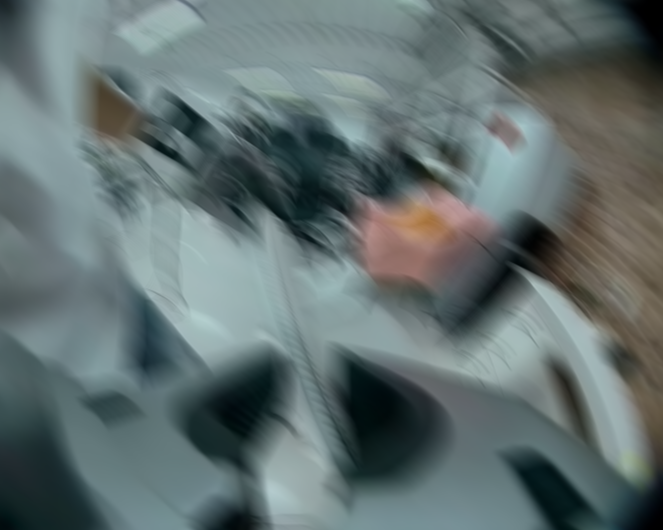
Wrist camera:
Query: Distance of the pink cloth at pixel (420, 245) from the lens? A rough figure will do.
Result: 1.0 m
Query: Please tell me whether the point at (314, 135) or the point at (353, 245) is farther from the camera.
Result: The point at (353, 245)
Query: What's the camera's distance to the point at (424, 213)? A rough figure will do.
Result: 1.2 m
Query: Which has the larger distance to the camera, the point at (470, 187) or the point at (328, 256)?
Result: The point at (328, 256)
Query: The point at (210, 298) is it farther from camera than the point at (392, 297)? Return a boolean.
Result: False
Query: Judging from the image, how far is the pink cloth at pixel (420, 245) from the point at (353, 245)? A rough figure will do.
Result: 1.1 m
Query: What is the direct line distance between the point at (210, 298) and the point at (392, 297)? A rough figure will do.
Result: 1.4 m
